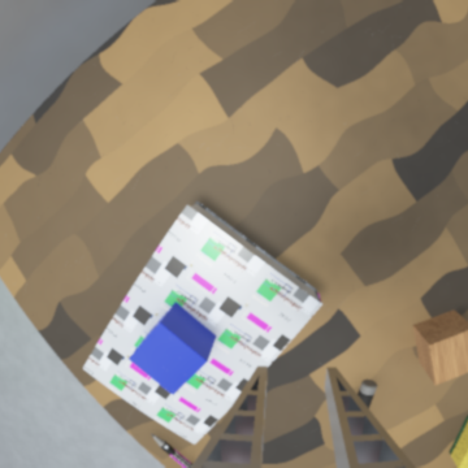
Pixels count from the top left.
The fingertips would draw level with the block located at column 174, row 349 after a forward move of 0.08 m.
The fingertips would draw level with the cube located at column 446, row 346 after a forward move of 0.12 m.
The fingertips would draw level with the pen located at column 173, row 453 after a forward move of 0.15 m.
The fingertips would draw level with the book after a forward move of 0.13 m.
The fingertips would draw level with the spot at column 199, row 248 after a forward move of 0.13 m.
